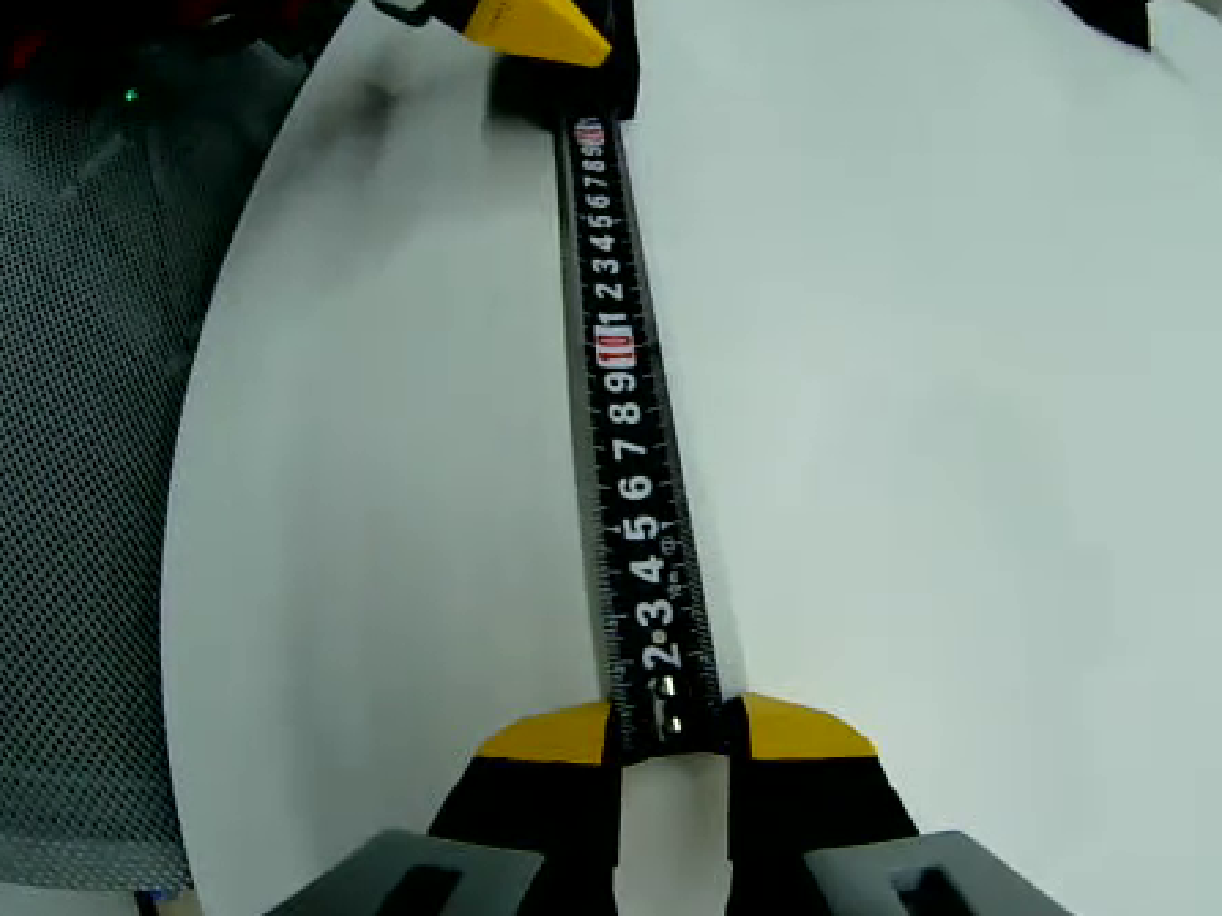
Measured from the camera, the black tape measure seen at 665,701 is 0.104 metres away.
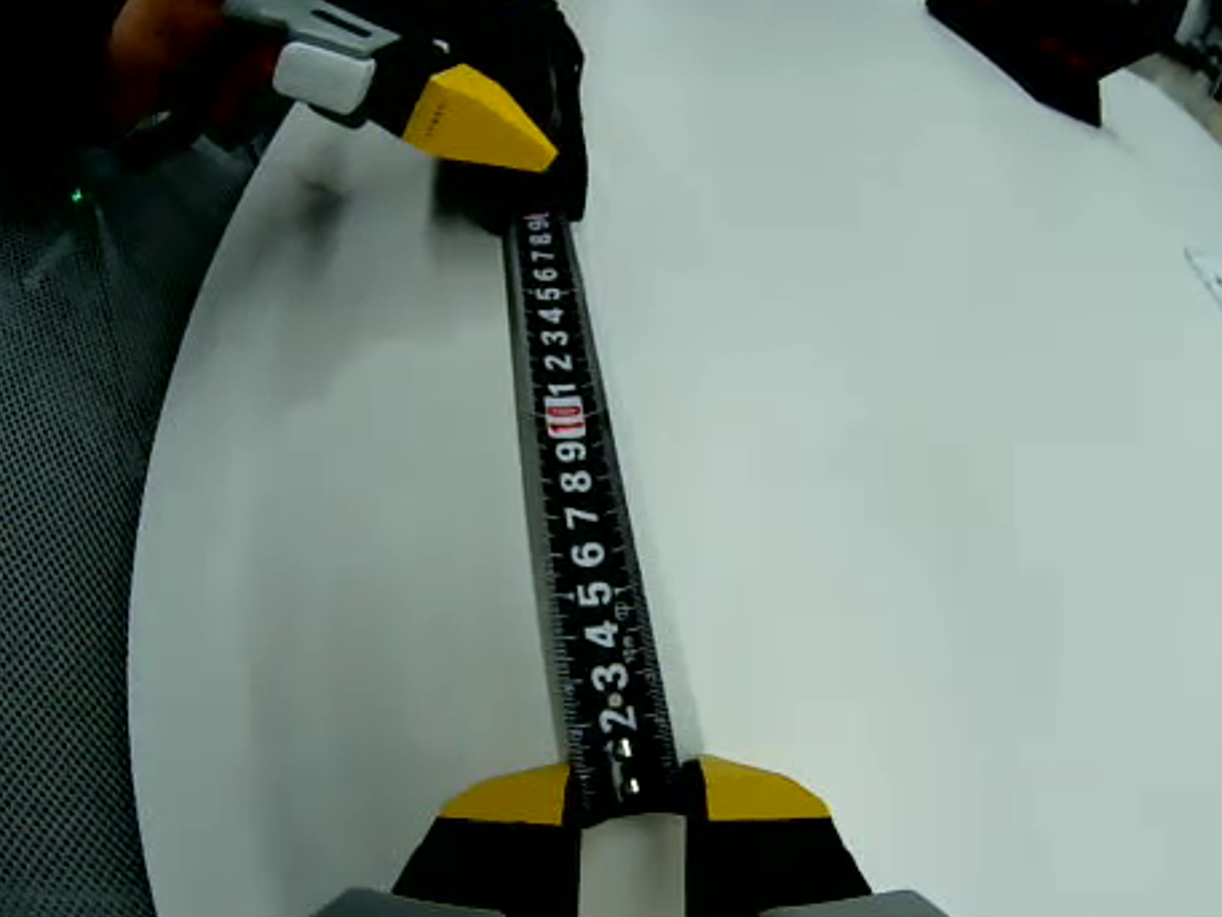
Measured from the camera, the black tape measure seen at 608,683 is 0.112 metres away.
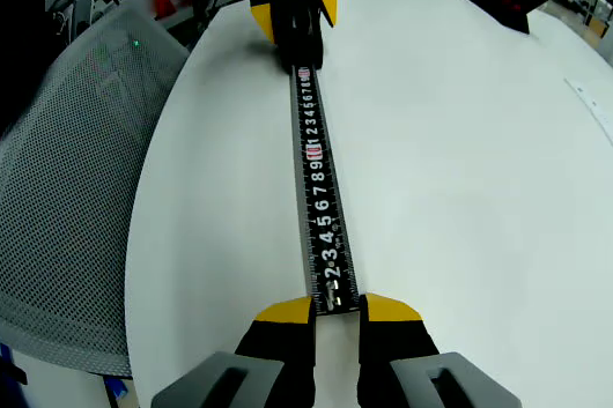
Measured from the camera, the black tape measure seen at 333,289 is 0.116 metres away.
